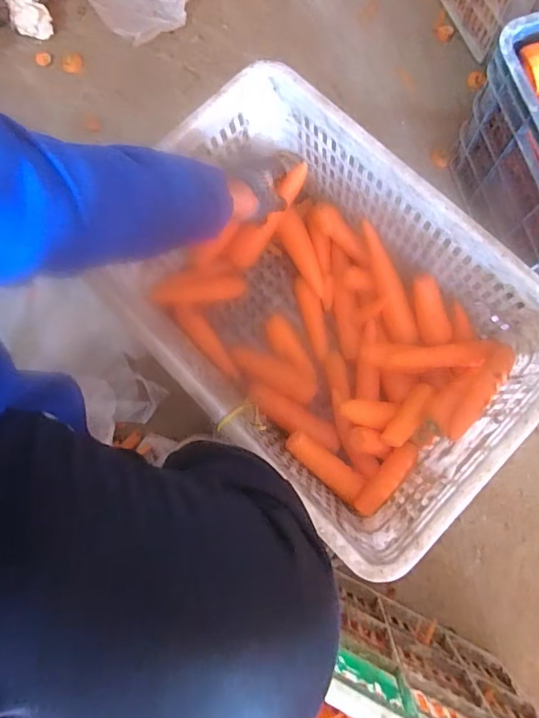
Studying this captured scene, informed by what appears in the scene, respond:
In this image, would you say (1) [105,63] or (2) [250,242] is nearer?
(2) [250,242]

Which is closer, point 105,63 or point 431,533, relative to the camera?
point 431,533

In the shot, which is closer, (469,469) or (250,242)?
(469,469)

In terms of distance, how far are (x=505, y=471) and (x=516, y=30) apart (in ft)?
2.104

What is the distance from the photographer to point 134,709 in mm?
254

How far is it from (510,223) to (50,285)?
74.9 centimetres

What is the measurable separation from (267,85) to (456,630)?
819 millimetres

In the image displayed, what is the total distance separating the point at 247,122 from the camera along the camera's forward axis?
59.0 cm

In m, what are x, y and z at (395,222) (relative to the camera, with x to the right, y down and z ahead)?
(0.180, -0.198, 0.602)

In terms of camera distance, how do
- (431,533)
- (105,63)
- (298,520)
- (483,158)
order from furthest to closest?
(105,63) → (483,158) → (431,533) → (298,520)

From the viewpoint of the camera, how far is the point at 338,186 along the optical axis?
65.0cm

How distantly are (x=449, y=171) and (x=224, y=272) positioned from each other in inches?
17.88

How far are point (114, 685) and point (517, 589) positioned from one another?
67.2cm

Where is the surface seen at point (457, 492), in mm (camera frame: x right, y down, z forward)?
(191, 128, 457)

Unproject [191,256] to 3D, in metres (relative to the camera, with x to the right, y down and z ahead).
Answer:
(-0.119, -0.171, 0.712)

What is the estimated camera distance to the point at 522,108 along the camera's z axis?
1.697 feet

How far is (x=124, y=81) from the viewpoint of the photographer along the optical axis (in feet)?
2.835

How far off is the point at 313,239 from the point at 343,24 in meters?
0.505

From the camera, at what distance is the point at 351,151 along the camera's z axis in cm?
53.4

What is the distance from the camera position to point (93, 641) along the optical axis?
0.867ft

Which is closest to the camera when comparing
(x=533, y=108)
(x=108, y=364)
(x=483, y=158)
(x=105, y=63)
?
(x=533, y=108)

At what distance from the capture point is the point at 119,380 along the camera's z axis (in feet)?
2.584

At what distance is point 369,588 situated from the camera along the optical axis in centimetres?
72.3
